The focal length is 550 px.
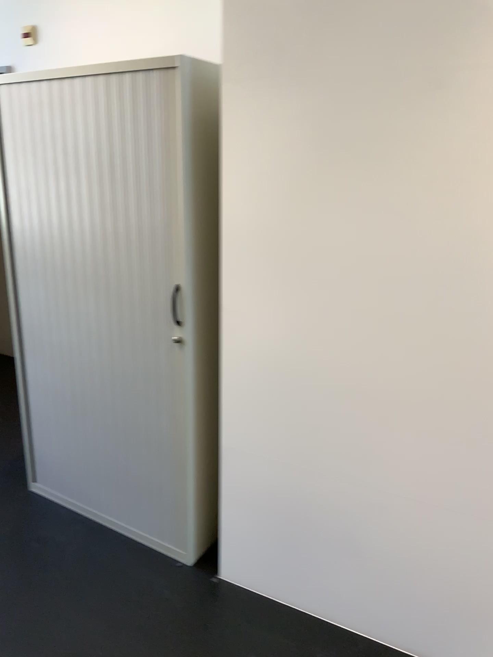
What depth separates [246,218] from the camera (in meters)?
1.75

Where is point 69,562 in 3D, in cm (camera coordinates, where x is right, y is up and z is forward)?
(-71, -97, 221)

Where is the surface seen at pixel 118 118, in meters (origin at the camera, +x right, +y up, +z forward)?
(-0.44, 0.71, 1.91)

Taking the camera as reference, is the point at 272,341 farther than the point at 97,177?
No

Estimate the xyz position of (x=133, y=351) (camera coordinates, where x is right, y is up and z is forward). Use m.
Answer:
(-0.44, -0.12, 2.13)

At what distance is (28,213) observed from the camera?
2285 millimetres

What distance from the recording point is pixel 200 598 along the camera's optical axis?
80.7 inches

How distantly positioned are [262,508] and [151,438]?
0.52m

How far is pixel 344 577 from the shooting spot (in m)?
1.89

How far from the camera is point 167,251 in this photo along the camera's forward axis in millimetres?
1918

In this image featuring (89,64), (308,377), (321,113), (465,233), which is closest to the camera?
(465,233)

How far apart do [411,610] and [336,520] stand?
0.36 metres

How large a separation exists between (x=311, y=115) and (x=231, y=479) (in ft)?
4.21

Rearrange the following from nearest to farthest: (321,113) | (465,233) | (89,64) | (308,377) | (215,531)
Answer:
(465,233), (321,113), (308,377), (89,64), (215,531)

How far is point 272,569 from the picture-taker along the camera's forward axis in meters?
2.04

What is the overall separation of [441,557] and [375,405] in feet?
1.69

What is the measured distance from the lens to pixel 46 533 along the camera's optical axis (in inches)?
93.7

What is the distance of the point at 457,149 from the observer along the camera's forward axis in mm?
1409

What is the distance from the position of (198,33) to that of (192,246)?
3.15ft

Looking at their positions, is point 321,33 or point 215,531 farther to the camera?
point 215,531

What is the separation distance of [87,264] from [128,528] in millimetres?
1153

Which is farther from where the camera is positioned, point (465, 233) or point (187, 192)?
point (187, 192)

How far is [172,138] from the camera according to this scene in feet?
5.90
